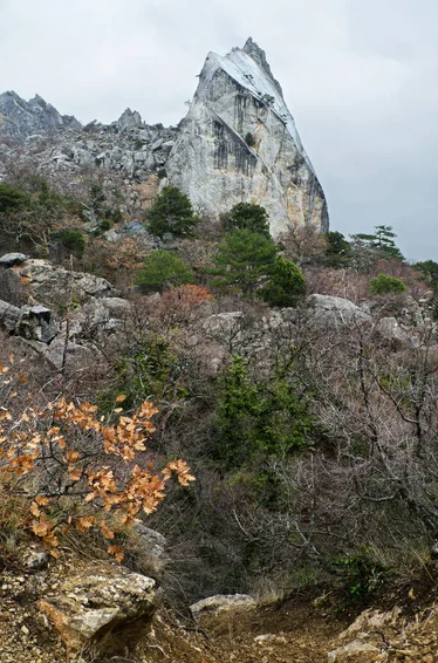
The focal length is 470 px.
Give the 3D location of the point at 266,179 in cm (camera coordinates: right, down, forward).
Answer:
(495, -1583, 4951)

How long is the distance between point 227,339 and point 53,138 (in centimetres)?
6261

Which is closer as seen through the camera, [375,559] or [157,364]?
[375,559]

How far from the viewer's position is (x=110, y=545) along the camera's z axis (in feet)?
11.8

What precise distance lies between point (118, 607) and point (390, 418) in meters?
6.40

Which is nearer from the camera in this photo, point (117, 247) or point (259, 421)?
point (259, 421)

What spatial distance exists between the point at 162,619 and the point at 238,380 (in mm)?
10911

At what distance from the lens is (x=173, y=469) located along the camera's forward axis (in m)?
3.24

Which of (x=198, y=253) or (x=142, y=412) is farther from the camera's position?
(x=198, y=253)

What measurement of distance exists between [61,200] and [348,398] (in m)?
29.8

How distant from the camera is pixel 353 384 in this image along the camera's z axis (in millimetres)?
12016

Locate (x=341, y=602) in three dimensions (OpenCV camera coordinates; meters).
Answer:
(1.25, 2.77, 4.86)

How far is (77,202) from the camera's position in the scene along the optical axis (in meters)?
38.5

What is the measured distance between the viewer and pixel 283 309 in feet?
76.7

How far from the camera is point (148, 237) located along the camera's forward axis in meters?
34.7

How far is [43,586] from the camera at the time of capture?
2770 millimetres

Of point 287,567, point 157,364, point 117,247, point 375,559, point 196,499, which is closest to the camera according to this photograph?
point 375,559

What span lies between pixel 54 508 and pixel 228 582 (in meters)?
8.21

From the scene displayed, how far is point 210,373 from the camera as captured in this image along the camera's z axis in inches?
666

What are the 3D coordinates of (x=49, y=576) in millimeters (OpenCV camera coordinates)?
(-1020, 1478, 2862)

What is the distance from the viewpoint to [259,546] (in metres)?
9.87

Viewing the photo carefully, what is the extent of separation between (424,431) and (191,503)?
7771 mm

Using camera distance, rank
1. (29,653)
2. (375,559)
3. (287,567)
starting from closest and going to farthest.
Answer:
(29,653) < (375,559) < (287,567)
